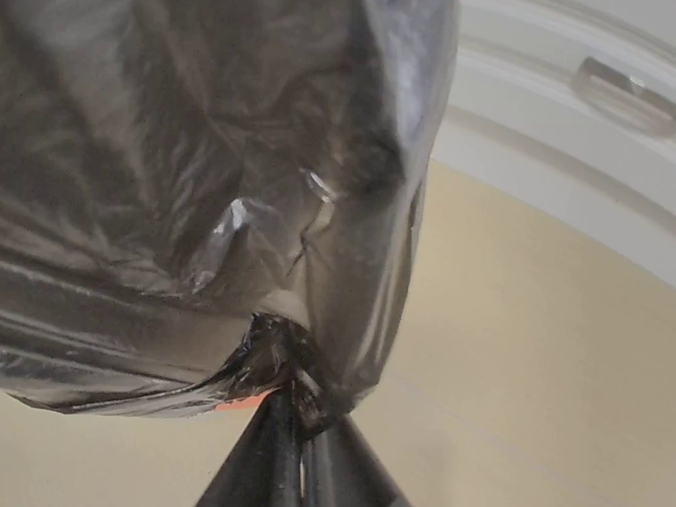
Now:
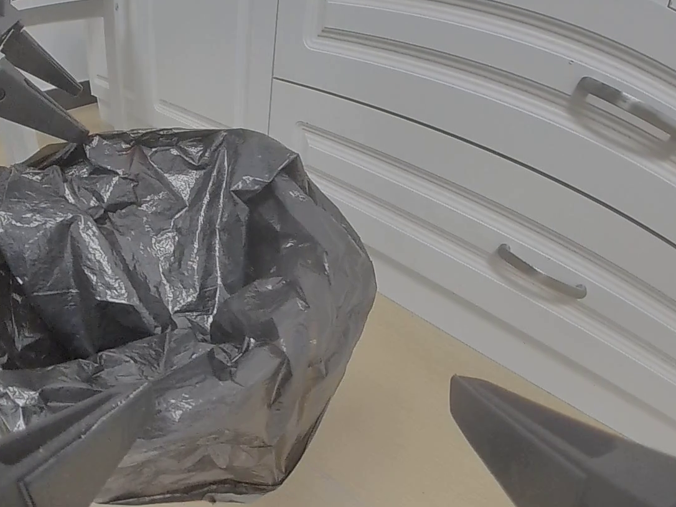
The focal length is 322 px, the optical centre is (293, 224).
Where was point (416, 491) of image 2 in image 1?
[519, 393]
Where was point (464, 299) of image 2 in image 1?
[542, 145]
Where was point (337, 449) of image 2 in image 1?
[409, 342]
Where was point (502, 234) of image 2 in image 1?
[584, 44]
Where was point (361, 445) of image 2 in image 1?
[440, 335]
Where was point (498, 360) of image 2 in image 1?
[584, 228]
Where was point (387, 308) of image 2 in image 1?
[443, 173]
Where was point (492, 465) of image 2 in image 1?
on the gripper
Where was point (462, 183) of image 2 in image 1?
out of view
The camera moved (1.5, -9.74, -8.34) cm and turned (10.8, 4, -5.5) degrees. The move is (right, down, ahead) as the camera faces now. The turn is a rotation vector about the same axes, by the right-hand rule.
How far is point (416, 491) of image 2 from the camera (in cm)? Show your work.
Same point in image 1: (519, 393)
Lens distortion: too large to triangulate
Estimated depth ~ 25.5 cm
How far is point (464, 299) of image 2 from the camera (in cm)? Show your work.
Same point in image 1: (542, 145)
Lens distortion: too large to triangulate
Estimated depth ~ 37.3 cm
